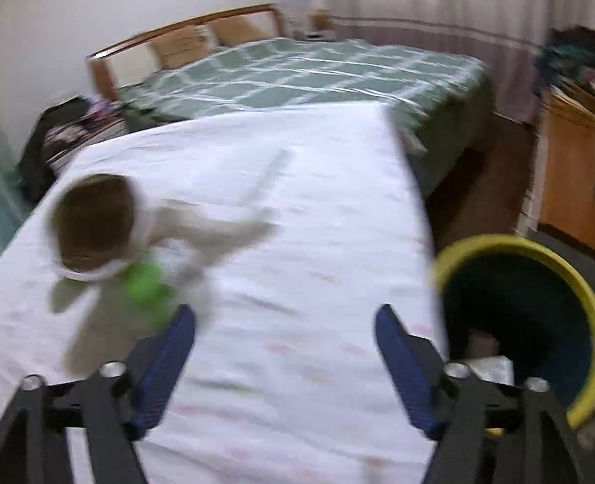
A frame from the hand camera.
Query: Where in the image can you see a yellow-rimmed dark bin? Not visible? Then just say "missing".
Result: column 529, row 305
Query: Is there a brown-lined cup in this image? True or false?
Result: true
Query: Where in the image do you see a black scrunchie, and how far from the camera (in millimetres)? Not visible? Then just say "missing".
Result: missing
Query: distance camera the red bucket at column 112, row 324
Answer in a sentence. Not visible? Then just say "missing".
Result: missing
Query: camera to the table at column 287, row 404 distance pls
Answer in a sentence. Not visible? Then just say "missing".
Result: Looking through the camera, the table at column 287, row 404 is about 166 millimetres away.
